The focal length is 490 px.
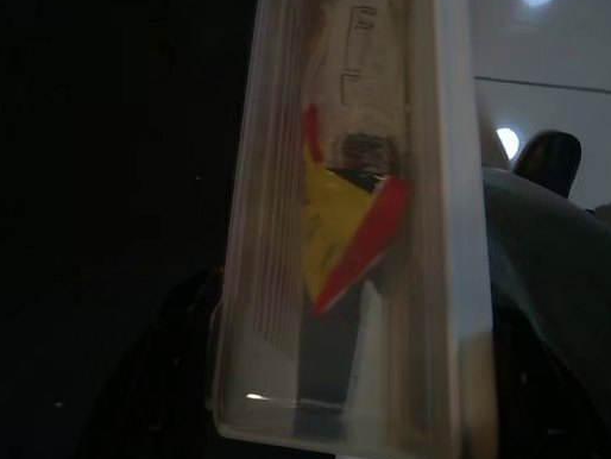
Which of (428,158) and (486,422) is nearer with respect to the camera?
(486,422)

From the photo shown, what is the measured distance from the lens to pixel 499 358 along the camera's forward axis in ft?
0.29

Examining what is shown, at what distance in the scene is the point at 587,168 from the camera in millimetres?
586

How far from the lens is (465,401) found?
0.271 feet

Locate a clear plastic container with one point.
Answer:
(353,207)

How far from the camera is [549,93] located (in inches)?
23.84

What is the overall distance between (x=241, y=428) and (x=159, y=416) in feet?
0.10

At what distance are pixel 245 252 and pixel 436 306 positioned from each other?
4.6 centimetres

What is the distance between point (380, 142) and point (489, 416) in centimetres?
7.6

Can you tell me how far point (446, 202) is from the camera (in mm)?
100

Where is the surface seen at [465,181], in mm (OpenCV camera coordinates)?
(34, -10, 103)

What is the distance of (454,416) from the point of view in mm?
82

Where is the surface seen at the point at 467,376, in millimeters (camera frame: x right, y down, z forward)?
(29, 26, 84)

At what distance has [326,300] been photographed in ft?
0.39

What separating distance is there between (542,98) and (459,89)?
22.46 inches

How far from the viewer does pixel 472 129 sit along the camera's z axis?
0.362 ft
